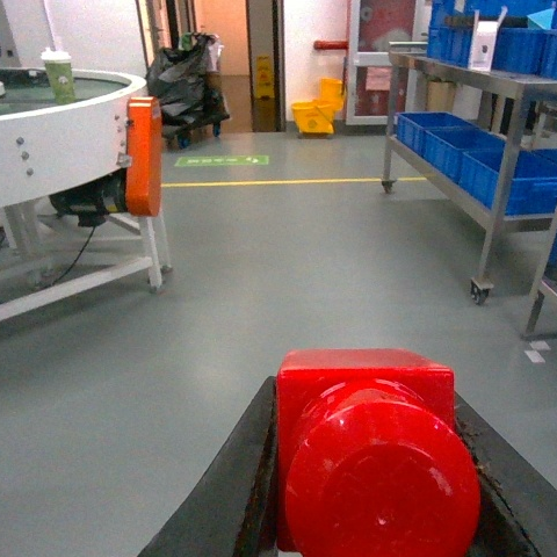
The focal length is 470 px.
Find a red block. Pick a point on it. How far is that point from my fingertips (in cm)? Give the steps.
Where the fingertips would meet: at (352, 395), depth ~ 10.1 cm
Red block: at (381, 476), depth ~ 6.4 cm
Ahead = object depth - fingertip depth = 6.4 - 10.1 = -3.7 cm
Right of the fingertips ~ 0.1 cm
Down from the fingertips ~ 0.3 cm
Straight-line distance = sqrt(ahead**2 + right**2 + down**2) = sqrt((-3.7)**2 + 0.1**2 + 0.3**2) = 3.7 cm
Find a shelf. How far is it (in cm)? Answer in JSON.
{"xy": [491, 203], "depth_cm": 194.5}
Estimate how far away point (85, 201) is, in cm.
173.6
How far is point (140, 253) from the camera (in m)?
2.249
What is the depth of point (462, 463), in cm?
6.6
